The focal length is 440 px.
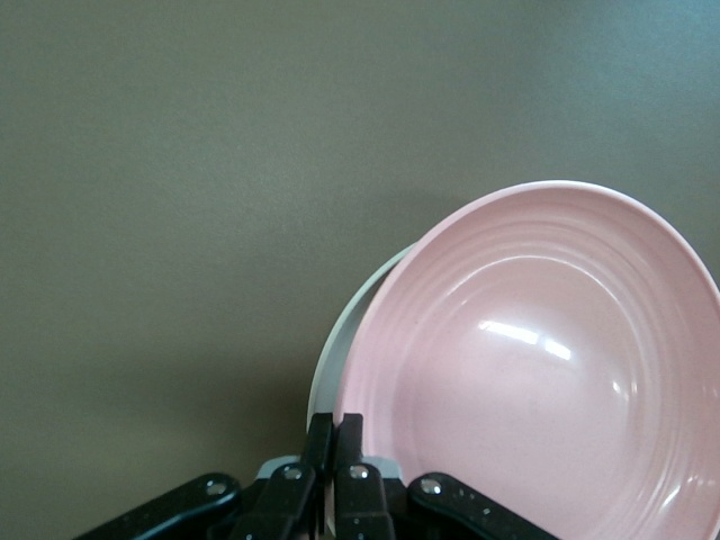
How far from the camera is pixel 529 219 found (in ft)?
0.584

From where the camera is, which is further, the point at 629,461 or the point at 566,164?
the point at 566,164

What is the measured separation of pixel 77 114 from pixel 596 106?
273mm

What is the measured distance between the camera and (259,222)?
0.220 m

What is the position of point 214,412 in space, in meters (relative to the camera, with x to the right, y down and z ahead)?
(-0.074, 0.068, 0.215)

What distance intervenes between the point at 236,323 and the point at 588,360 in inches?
6.64

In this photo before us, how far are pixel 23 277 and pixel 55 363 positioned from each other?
0.044 metres

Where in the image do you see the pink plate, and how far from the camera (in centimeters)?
[528, 370], 19.2 centimeters

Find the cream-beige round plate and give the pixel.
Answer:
(344, 343)

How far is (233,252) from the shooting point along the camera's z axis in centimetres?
21.8

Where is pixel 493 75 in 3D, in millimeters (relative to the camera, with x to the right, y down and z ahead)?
(71, -108, 236)

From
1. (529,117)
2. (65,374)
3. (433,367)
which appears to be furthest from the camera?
(529,117)

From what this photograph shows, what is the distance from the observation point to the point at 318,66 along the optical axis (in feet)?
0.739

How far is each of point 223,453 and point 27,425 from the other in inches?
3.62

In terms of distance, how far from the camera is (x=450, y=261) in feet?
0.578

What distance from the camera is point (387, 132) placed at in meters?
0.229

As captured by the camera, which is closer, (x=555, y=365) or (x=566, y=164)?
(x=555, y=365)

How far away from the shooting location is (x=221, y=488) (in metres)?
0.109

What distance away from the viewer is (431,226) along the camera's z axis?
0.231 m
